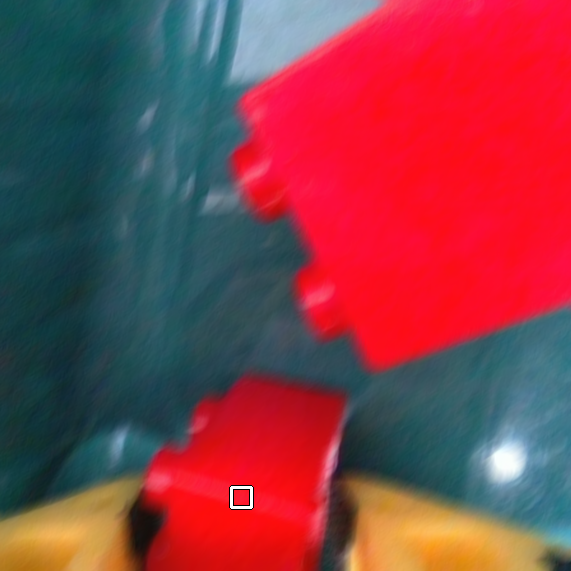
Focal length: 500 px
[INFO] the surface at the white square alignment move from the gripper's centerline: 0.1 centimetres left; 2.0 centimetres up
